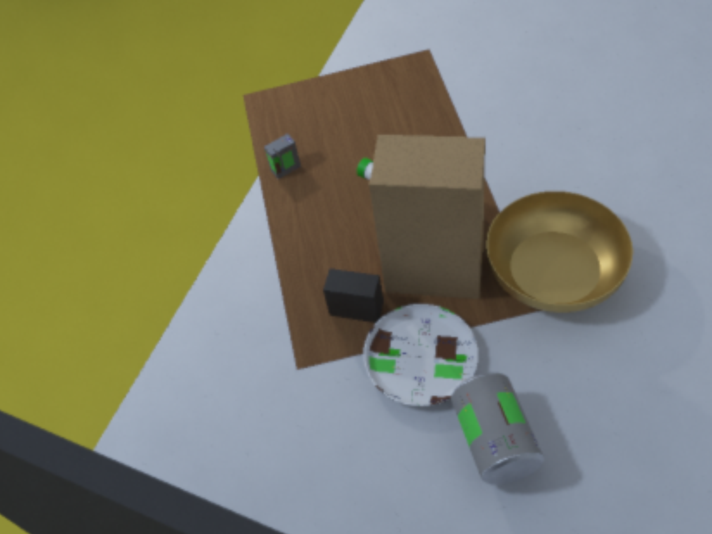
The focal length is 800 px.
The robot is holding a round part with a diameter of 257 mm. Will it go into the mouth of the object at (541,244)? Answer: No
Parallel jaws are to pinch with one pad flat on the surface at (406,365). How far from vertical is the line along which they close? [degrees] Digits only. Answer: 0
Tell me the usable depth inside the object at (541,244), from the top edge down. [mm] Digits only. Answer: 51
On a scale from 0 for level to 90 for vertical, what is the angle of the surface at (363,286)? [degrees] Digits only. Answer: 1
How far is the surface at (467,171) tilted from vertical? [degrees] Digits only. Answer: 90
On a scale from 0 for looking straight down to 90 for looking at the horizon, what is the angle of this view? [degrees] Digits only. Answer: 35
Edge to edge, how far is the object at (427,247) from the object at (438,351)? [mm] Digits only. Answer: 24
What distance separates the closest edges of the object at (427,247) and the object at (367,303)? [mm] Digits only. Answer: 15
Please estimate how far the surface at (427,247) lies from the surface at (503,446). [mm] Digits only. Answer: 258
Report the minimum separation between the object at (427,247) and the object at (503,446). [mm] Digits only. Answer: 137
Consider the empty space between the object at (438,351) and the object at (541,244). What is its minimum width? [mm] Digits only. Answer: 68
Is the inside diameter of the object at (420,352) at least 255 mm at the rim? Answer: No
